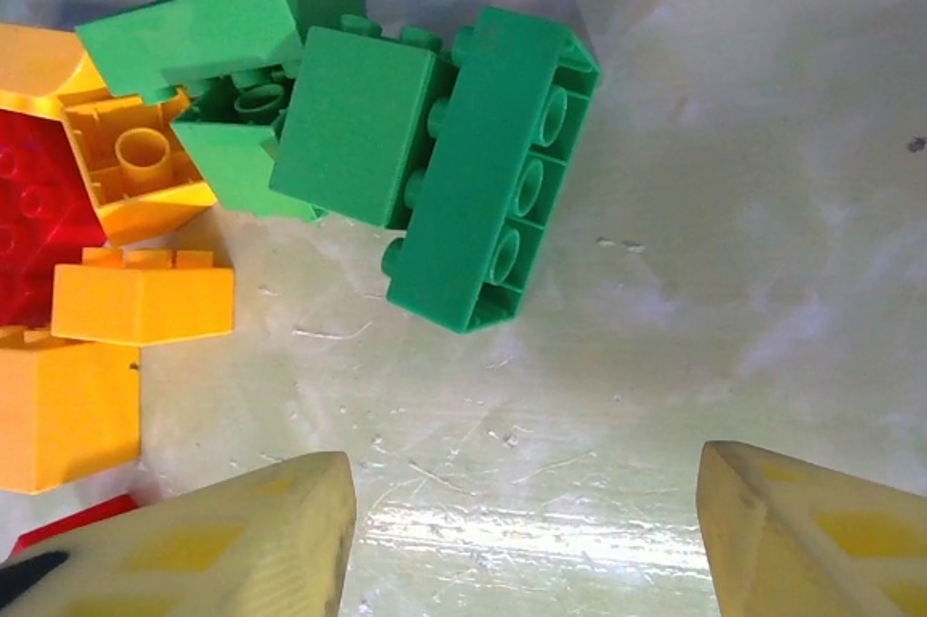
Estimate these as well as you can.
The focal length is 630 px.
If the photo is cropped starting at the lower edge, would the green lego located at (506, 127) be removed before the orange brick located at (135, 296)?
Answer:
no
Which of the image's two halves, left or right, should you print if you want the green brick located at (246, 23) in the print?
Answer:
left
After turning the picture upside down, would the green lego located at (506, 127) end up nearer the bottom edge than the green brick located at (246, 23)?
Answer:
no
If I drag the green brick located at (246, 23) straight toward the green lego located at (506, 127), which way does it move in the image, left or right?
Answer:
right
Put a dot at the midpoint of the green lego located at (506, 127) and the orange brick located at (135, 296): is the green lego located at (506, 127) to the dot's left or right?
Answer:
right
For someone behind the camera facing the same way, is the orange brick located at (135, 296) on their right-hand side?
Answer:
no
